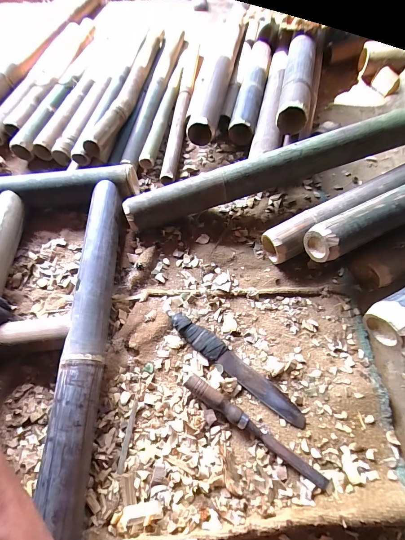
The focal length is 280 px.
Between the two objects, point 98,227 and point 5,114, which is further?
point 5,114

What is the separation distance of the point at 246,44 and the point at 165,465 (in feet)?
3.694

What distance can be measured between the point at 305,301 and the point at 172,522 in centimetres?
38.9

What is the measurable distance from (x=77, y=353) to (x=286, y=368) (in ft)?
1.074

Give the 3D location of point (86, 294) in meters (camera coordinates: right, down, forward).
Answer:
(-0.193, 0.041, 0.465)

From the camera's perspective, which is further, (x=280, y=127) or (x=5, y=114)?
(x=5, y=114)

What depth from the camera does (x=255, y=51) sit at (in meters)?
0.856

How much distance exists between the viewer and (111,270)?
52.0 centimetres

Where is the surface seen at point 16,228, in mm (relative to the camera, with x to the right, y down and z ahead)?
(-391, -87, 587)

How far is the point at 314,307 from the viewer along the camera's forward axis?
508 mm

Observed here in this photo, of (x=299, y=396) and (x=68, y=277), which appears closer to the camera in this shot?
(x=299, y=396)

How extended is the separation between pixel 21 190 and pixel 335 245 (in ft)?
2.058

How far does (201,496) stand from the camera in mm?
387

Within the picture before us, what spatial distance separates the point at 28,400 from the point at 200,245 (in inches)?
15.66

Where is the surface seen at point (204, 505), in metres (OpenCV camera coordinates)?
(0.002, 0.322, 0.381)

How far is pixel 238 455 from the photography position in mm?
408

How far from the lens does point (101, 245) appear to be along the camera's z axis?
0.511m

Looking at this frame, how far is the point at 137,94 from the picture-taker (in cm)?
72.8

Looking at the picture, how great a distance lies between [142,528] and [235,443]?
0.160 metres

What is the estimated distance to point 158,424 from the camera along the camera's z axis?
1.411 ft

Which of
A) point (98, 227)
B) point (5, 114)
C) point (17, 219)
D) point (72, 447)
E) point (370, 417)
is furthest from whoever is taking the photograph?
point (5, 114)

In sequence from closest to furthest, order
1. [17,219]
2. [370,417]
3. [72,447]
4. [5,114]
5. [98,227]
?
[72,447]
[370,417]
[98,227]
[17,219]
[5,114]

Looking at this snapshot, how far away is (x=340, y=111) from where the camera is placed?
0.777 m
